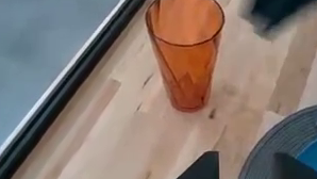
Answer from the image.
Q: Need to know if the orange tumbler at pixel (186, 47) is further from the camera than the point at (293, 26). True or false?
A: false
Q: Camera-to-point at (2, 152) range? No need to be exact.
A: approximately 49cm
Q: In terms of distance to the camera, which is greater: the point at (226, 11) or the point at (59, 30)?
A: the point at (59, 30)
Q: From the camera, how far is the point at (145, 127)? No need to be exact.
A: approximately 51cm
Q: Measure how far the point at (199, 140) and the orange tumbler at pixel (186, 47) are from each other. No need to be exact.
A: approximately 15cm
